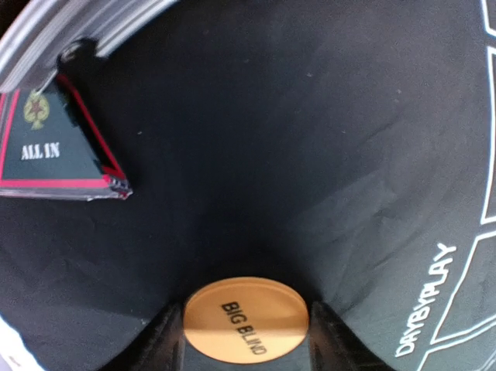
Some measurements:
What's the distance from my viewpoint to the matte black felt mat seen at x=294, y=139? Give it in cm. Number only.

7.3

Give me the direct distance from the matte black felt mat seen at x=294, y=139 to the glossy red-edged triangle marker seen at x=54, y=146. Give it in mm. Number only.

75

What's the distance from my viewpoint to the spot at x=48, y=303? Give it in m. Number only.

0.095

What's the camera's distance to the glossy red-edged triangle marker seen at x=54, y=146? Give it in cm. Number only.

6.9

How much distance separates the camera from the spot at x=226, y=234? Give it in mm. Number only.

81

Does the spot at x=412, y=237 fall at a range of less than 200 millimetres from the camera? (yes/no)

Yes.

